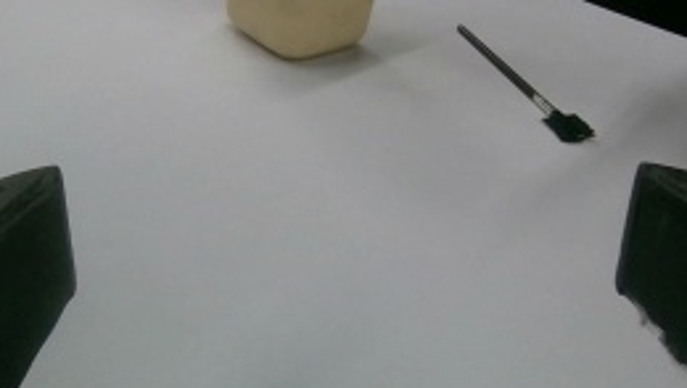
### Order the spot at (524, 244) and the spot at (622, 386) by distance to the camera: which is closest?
spot at (622, 386)

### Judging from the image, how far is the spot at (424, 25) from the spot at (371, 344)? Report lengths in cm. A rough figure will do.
33

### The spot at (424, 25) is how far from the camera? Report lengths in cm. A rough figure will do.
47

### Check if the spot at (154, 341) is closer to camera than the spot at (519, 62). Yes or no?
yes

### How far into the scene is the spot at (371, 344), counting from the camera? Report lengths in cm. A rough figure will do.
21

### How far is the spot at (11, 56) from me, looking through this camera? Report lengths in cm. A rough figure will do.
32

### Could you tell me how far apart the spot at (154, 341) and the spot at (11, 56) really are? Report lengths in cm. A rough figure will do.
22

